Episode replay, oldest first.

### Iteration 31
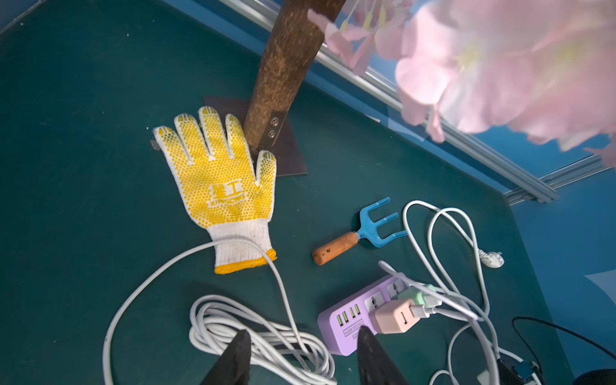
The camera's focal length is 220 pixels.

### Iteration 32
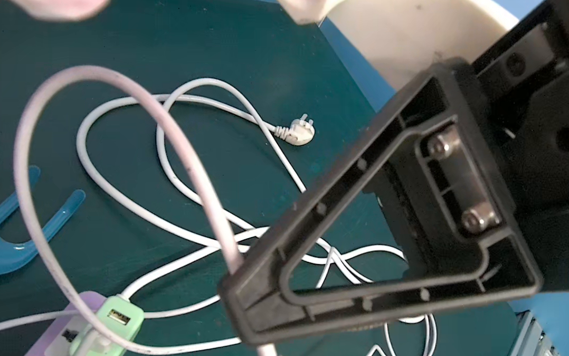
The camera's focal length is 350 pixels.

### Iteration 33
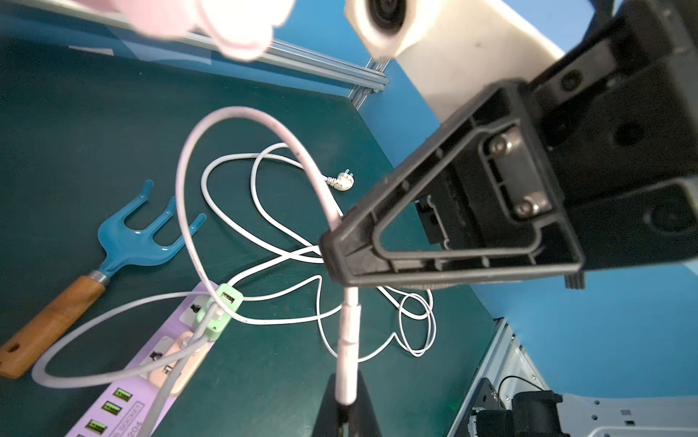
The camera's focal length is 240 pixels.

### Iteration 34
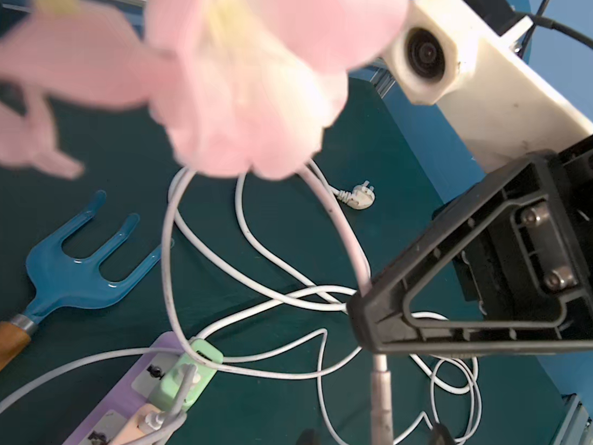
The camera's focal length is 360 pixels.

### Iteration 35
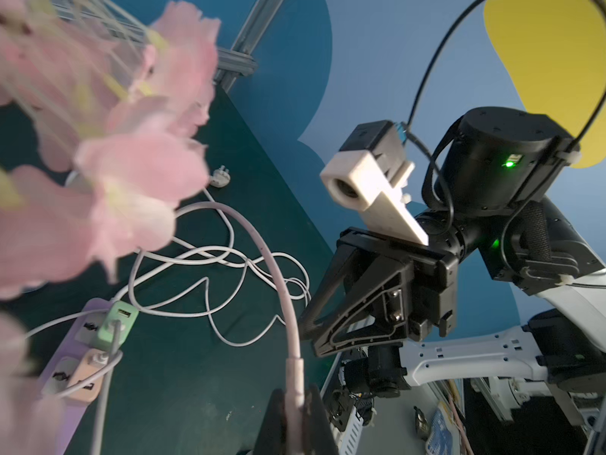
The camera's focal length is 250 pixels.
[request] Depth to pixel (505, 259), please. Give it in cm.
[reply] 24
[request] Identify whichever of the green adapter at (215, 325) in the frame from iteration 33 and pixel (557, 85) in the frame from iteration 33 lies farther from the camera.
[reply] green adapter at (215, 325) in the frame from iteration 33
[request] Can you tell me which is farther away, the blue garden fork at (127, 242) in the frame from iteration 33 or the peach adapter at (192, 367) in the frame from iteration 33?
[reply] blue garden fork
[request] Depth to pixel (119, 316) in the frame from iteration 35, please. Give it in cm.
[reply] 25
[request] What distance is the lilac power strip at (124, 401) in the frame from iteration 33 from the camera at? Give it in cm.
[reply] 19
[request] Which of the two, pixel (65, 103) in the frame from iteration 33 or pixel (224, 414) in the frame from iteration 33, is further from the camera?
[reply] pixel (65, 103) in the frame from iteration 33
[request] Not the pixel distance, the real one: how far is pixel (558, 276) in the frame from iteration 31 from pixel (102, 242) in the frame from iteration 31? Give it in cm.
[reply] 93
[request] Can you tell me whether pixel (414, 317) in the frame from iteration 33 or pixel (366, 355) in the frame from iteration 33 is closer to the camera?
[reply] pixel (366, 355) in the frame from iteration 33
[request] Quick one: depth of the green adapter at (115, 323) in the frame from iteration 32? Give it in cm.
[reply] 25
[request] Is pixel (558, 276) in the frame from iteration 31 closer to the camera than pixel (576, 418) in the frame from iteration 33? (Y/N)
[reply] N
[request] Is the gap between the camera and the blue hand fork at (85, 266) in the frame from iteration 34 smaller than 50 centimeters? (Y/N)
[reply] Y
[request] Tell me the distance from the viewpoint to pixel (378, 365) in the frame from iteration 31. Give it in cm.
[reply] 7
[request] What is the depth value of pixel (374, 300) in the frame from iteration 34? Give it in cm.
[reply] 10
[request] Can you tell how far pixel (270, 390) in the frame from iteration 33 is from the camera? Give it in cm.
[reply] 28
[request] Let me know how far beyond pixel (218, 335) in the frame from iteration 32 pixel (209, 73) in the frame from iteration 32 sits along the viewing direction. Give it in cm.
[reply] 17
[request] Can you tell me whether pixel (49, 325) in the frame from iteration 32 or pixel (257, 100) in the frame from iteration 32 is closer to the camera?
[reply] pixel (49, 325) in the frame from iteration 32
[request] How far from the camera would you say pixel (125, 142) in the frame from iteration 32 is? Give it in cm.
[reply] 39
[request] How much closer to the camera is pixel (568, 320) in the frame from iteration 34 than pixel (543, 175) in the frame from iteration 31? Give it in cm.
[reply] 52
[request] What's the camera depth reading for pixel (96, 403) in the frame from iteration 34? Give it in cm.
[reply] 30
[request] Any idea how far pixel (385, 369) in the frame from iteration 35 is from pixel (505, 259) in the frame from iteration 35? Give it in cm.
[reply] 33
